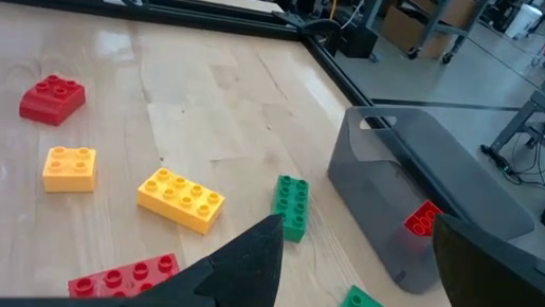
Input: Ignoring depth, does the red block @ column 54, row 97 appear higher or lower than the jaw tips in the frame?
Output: higher
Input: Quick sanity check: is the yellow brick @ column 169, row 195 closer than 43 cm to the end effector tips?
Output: yes
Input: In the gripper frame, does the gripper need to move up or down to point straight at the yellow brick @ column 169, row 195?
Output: down
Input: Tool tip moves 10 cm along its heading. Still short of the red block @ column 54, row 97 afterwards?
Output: yes
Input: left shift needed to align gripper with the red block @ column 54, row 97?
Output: yes
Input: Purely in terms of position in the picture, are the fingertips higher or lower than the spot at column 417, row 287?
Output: higher
